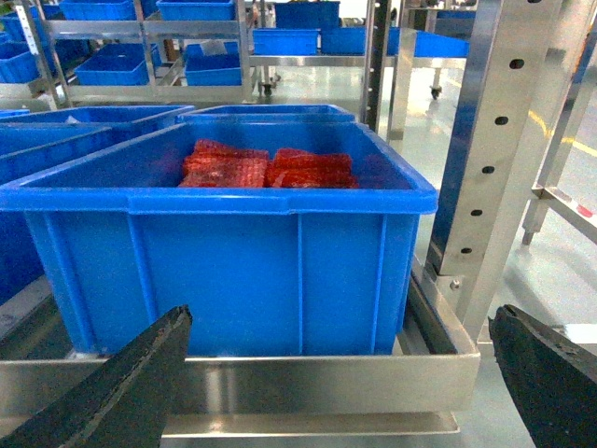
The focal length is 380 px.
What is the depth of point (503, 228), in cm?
45.1
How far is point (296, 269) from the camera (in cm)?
30.8
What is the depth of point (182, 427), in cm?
35.9
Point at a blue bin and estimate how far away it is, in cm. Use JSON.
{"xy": [283, 273], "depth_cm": 31.0}
